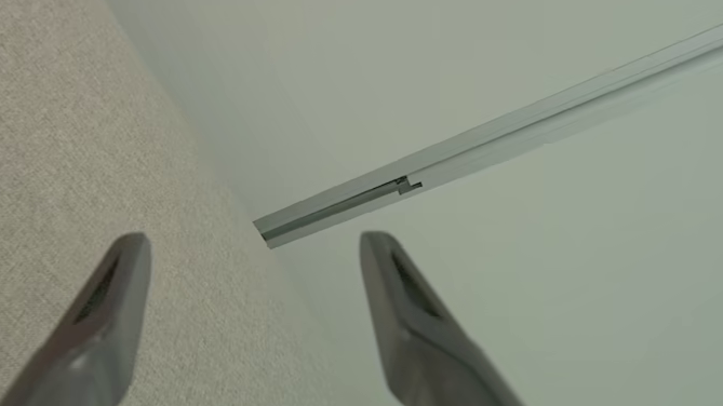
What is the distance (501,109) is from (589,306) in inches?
16.11

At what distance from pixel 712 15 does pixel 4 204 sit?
0.81 meters

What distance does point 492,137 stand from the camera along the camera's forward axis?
78.5 cm

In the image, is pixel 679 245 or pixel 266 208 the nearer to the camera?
pixel 266 208

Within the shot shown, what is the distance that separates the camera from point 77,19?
1.001ft

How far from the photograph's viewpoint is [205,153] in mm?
445

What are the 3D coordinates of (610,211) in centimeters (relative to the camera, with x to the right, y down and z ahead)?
(36.7, 1.2, 86.4)

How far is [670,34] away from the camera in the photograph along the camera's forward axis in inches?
28.45

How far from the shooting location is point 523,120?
77.3 centimetres

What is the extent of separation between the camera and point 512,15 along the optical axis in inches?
27.19

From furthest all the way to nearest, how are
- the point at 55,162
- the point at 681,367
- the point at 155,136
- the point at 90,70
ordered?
the point at 681,367 > the point at 155,136 > the point at 90,70 > the point at 55,162

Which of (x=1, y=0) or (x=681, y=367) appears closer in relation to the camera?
(x=1, y=0)

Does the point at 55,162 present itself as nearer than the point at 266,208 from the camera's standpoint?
Yes

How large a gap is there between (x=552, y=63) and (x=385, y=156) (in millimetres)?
242

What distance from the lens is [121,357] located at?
78 mm

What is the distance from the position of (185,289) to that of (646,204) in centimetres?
77.4

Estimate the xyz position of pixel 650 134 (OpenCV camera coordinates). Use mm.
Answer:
(392, -95, 801)

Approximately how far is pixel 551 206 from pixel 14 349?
0.80 m

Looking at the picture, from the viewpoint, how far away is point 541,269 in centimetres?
91.2

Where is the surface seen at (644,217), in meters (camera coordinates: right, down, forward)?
(0.421, 0.022, 0.874)

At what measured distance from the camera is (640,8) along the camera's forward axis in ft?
2.30

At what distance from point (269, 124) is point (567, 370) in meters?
0.72

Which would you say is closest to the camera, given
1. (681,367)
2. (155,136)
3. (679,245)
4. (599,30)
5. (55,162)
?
(55,162)
